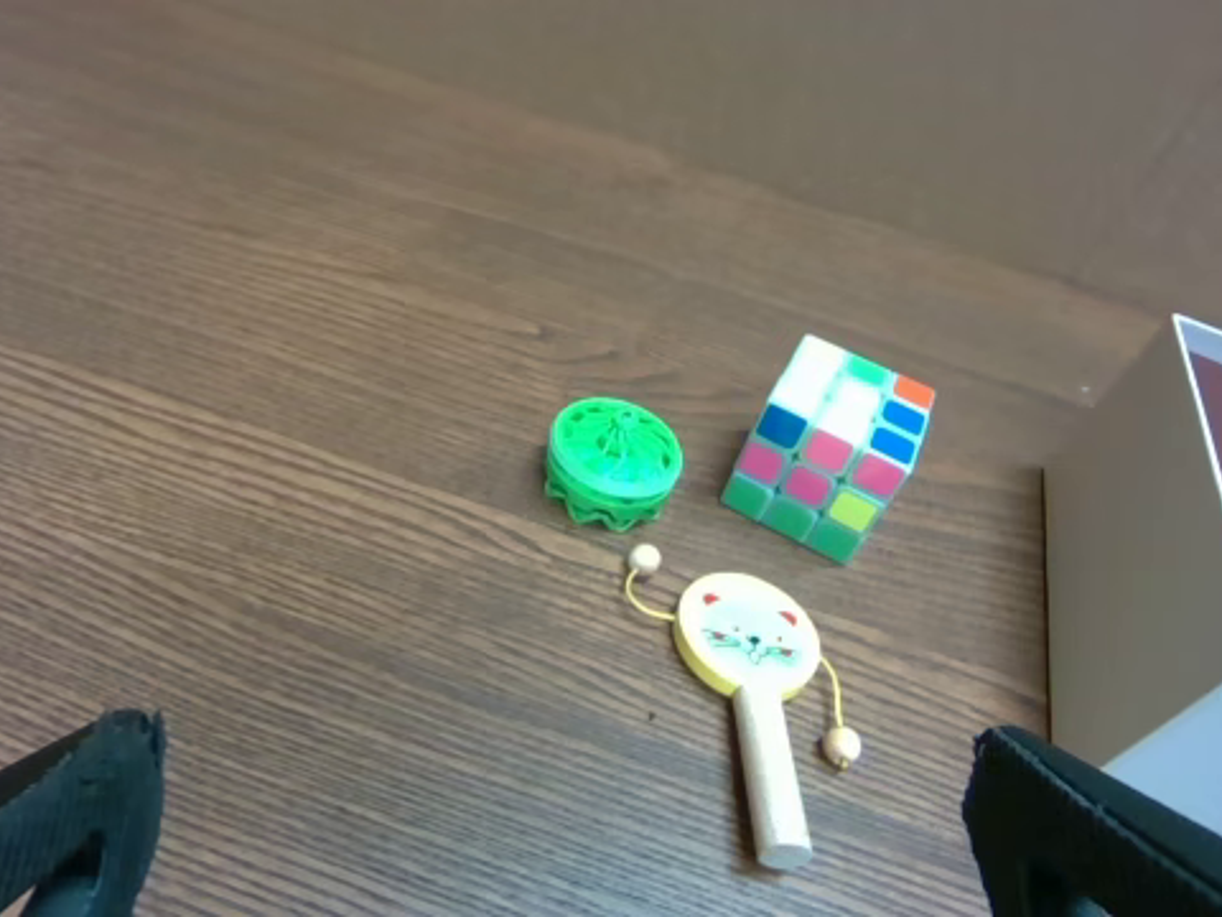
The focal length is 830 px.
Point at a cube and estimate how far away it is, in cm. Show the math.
Location: (826, 467)
Endpoints: (790, 535), (875, 365)
Apparent span = √((875 − 790)² + (535 − 365)²) = 190 px
Actual span ≈ 7.5 cm
Depth = focal length × actual span / apparent span = 830 × 7.5 / 190 = 32.8 cm
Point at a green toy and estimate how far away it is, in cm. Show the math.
Location: (614, 447)
Endpoints: (547, 451), (677, 476)
Apparent span = √((677 − 547)² + (476 − 451)²) = 132 px
Actual span ≈ 4.9 cm
Depth = focal length × actual span / apparent span = 830 × 4.9 / 132 = 30.8 cm
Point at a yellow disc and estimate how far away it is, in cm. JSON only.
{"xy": [747, 632], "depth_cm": 27.9}
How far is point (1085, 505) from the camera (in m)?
0.34
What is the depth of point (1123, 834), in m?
0.07
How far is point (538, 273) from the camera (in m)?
0.43
